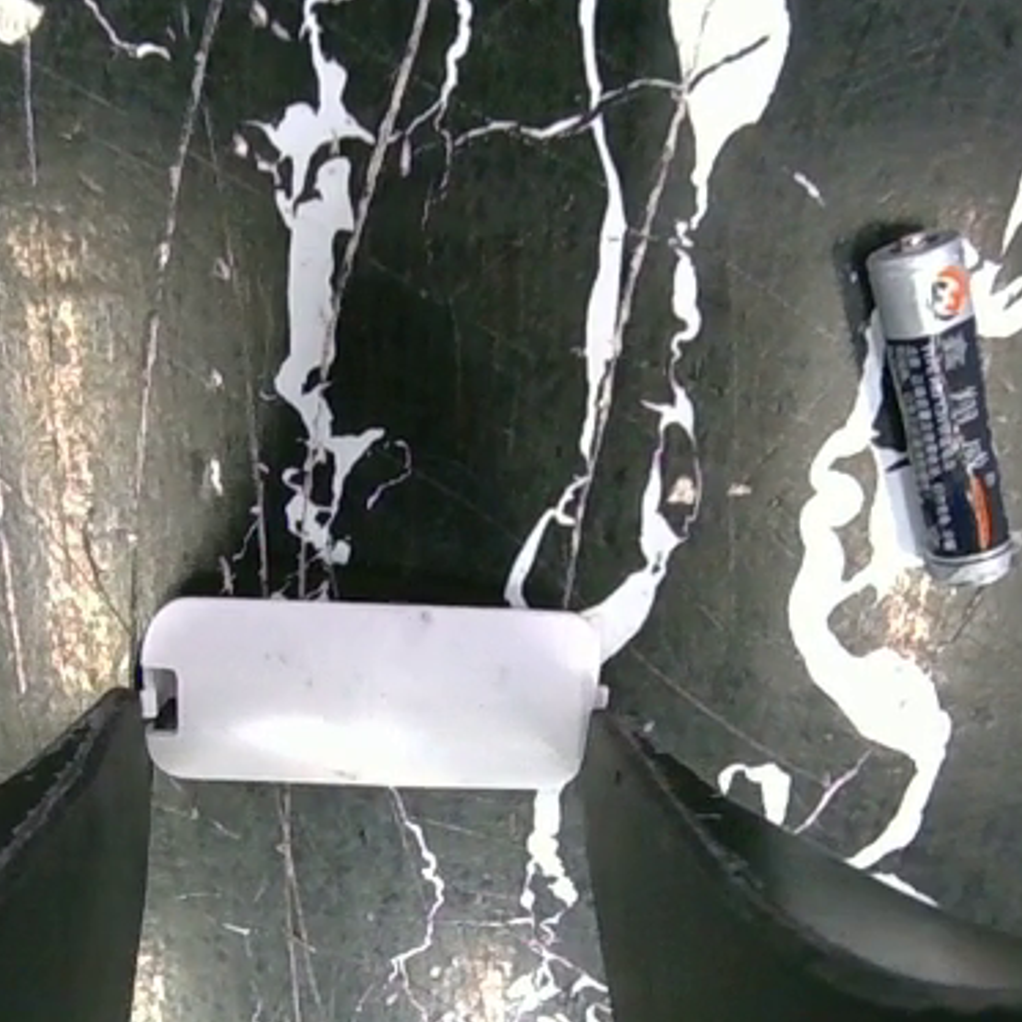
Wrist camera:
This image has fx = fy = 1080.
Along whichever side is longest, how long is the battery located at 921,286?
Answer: Roughly 1.7 inches at its longest.
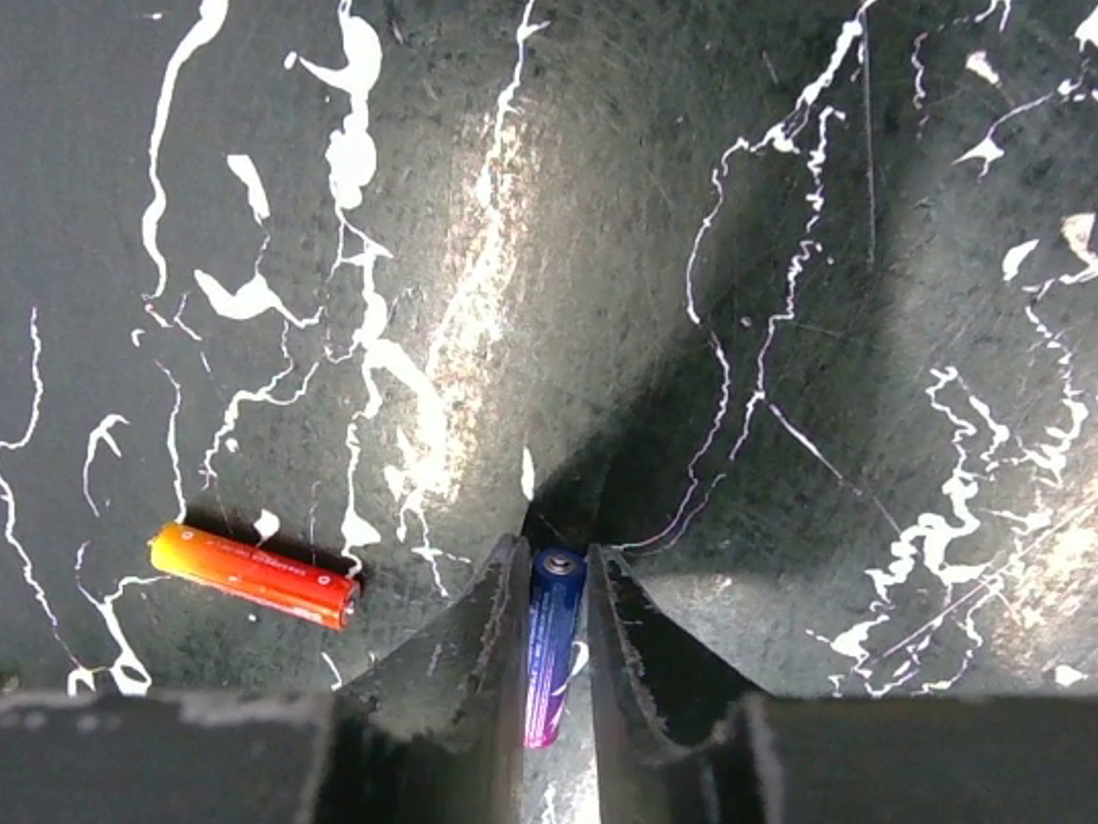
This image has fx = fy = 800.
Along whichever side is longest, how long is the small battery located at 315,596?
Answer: Roughly 1.7 inches at its longest.
